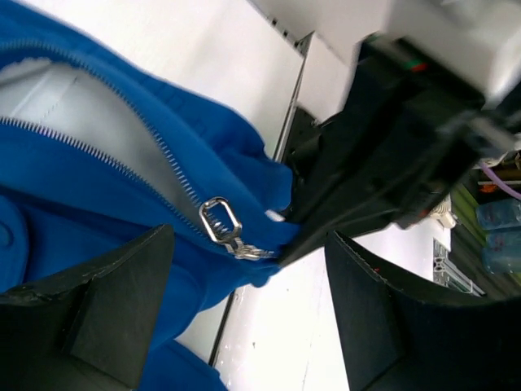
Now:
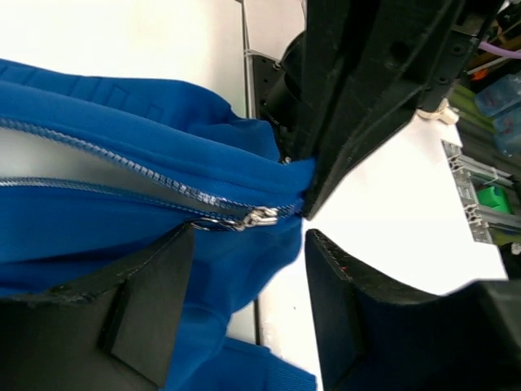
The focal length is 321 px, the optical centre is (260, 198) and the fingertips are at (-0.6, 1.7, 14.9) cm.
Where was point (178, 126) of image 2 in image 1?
[215, 146]
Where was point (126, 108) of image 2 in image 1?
[180, 113]
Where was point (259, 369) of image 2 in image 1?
[203, 388]
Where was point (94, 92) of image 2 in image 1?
[158, 91]
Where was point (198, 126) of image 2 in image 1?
[231, 152]
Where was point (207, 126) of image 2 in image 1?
[239, 155]
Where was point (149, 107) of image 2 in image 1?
[197, 121]
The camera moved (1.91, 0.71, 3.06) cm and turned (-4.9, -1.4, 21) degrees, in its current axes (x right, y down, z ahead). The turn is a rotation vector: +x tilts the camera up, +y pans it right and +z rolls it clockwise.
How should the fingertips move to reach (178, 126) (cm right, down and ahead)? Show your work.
In image 1: (215, 146)
Lens distortion: small
Without the rotation = (215, 146) rotated by (4.9, 1.4, -21) degrees = (201, 137)
Shift in x = 201 - 178 = 23 px
Pixels from centre = 201 - 260 = -59 px
Depth = (focal length × move right - pixels from centre × move ahead) / shift = (321 × 1.91 - (-59) × 3.06) / 23 = (613.11 - (-180.54)) / 23 = 793.65 / 23 = 34.5 cm
Right of the camera = (x - centre x) × depth / focal length = (178 - 260) × 34.5 / 321 = -8.8 cm
Down from the camera = (y - centre y) × depth / focal length = (126 - 198) × 34.5 / 321 = -7.7 cm
Offset = (right, down, depth) - fingertips = (-8.8, -7.7, 34.5) - (-0.6, 1.7, 14.9) = (-8.2, -9.4, 19.6) cm
If I closed now, would that point be between the fingertips? no
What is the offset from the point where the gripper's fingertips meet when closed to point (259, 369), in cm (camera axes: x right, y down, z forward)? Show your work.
In image 1: (203, 388)
Lens distortion: small
Without the rotation = (203, 388) rotated by (4.9, 1.4, -21) degrees = (277, 359)
Shift in x = 277 - 259 = 18 px
Pixels from centre = 277 - 260 = 17 px
Depth = (focal length × move right - pixels from centre × move ahead) / shift = (321 × 1.91 - 17 × 3.06) / 18 = (613.11 - 52.02) / 18 = 561.09 / 18 = 31.2 cm
Right of the camera ≈ -0.1 cm
Down from the camera ≈ 16.8 cm
Offset = (right, down, depth) - fingertips = (-0.1, 16.8, 31.2) - (-0.6, 1.7, 14.9) = (0.5, 15.1, 16.3) cm
If I closed now, would that point be between the fingertips? no
